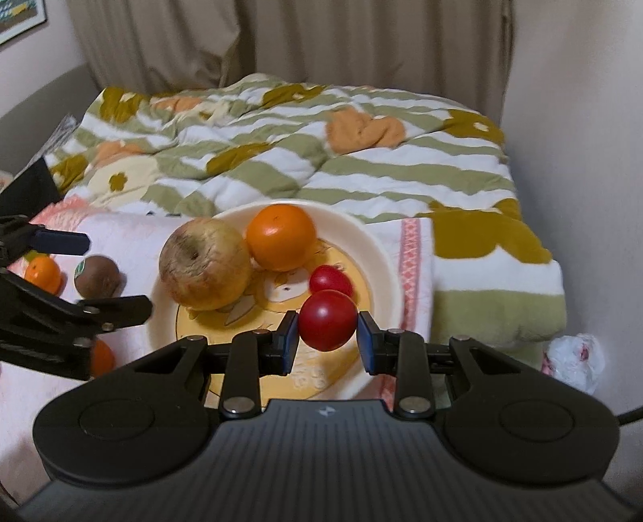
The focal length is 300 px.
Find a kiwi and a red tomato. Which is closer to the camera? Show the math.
Kiwi: pixel (97, 274), depth: about 22.9 cm
Red tomato: pixel (329, 314), depth: about 13.2 cm
Depths: 13.2 < 22.9
Closer to the camera: red tomato
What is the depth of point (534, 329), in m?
0.318
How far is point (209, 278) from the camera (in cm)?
19.1
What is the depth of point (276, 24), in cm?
100.9
